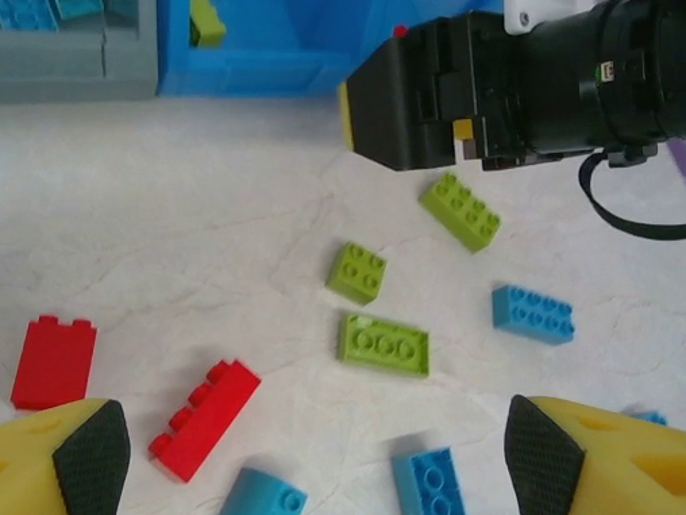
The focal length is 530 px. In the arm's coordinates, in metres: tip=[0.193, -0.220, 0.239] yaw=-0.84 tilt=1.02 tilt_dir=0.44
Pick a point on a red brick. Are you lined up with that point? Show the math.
Red brick: pixel (201, 417)
Where the gripper would land, going straight down: (128, 486)
Gap right in the image ≈ 0.027 m
Gap up in the image ≈ 0.031 m
Image right, in the arm's axes = (cos(yaw), sin(yaw)) = (cos(-0.84), sin(-0.84)) = (0.667, -0.745)
Image up, in the arm's axes = (-sin(yaw), cos(yaw)) = (0.745, 0.667)
Move = gap right × image right + gap up × image up = 0.027 × (0.667, -0.745) + 0.031 × (0.745, 0.667) = (0.041, 0.001) m
New position = tip + move = (0.193, -0.220) + (0.041, 0.001) = (0.234, -0.219) m
Distance to move = √(0.041² + 0.001²) = 0.041 m
Lined up (within 0.02 m)? 0.041 ≥ 0.02, so no
